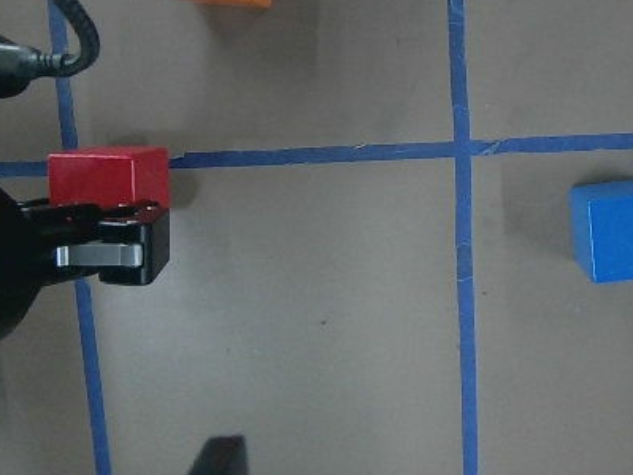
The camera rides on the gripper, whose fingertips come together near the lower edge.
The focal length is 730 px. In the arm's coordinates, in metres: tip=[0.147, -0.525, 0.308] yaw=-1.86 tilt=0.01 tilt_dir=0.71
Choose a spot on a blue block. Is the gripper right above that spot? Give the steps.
Blue block: at (622, 221)
Going straight down, the gripper lands at: (437, 231)
Gap right in the picture ≈ 0.104 m
Gap up in the picture ≈ 0.011 m
Picture right, in the arm's axes = (cos(yaw), sin(yaw)) = (cos(-1.86), sin(-1.86)) = (-0.285, -0.958)
Picture up, in the arm's axes = (-sin(yaw), cos(yaw)) = (0.958, -0.285)
Move = gap right × picture right + gap up × picture up = 0.104 × (-0.285, -0.958) + 0.011 × (0.958, -0.285) = (-0.019, -0.103) m
Target = tip + move = (0.147, -0.525) + (-0.019, -0.103) = (0.128, -0.628) m
Distance to move = √((-0.019)² + (-0.103)²) = 0.105 m
Lined up (within 0.02 m)? 0.105 ≥ 0.02, so no
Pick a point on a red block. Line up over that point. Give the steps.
Red block: at (111, 175)
Going straight down, the gripper lands at: (437, 231)
Gap right in the picture ≈ -0.179 m
Gap up in the picture ≈ 0.044 m
Picture right, in the arm's axes = (cos(yaw), sin(yaw)) = (cos(-1.86), sin(-1.86)) = (-0.285, -0.958)
Picture up, in the arm's axes = (-sin(yaw), cos(yaw)) = (0.958, -0.285)
Move = gap right × picture right + gap up × picture up = -0.179 × (-0.285, -0.958) + 0.044 × (0.958, -0.285) = (0.093, 0.159) m
Target = tip + move = (0.147, -0.525) + (0.093, 0.159) = (0.240, -0.366) m
Distance to move = √(0.093² + 0.159²) = 0.184 m
Lined up before the move (within 0.02 m)? 0.184 ≥ 0.02, so no
